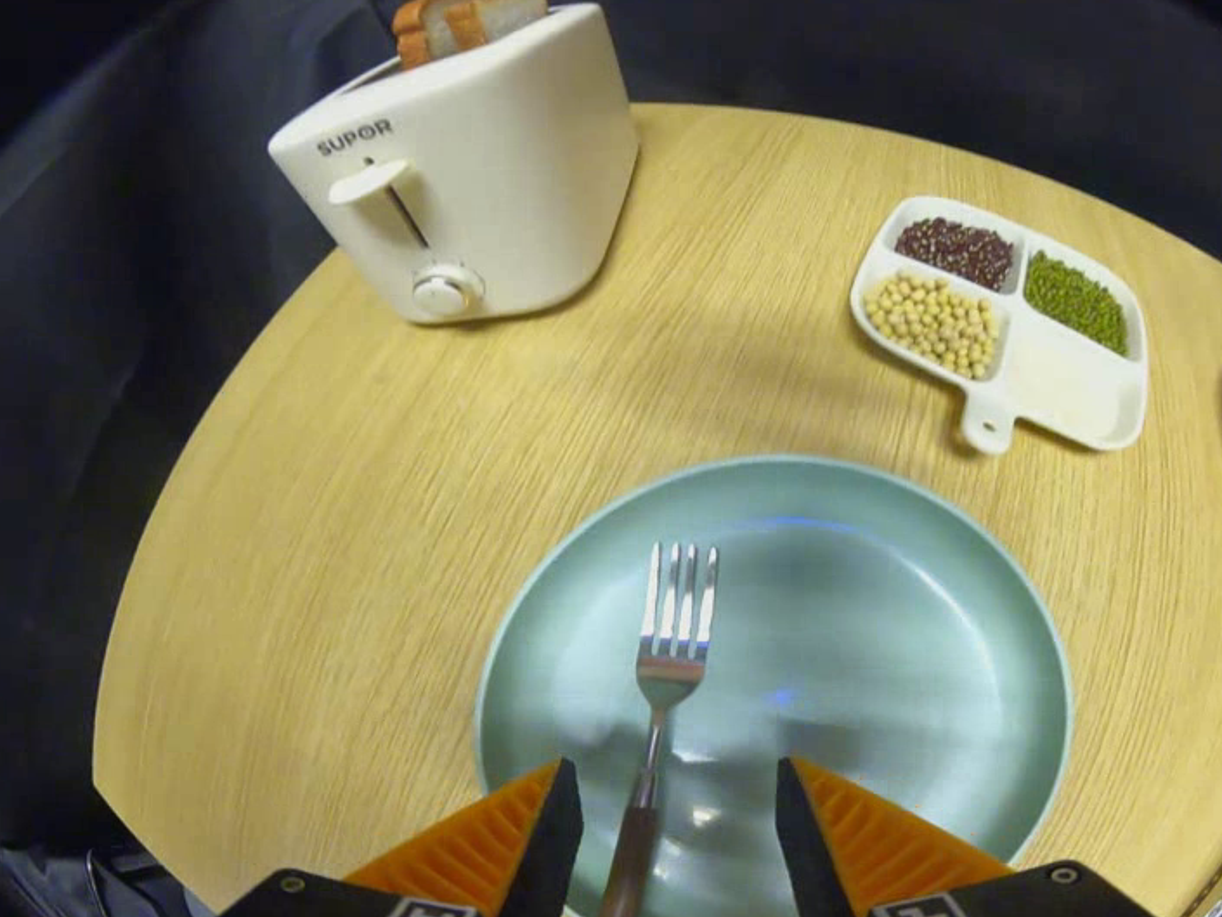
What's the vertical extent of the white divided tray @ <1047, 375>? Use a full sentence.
In this pose, the height of the white divided tray @ <1047, 375> is 22mm.
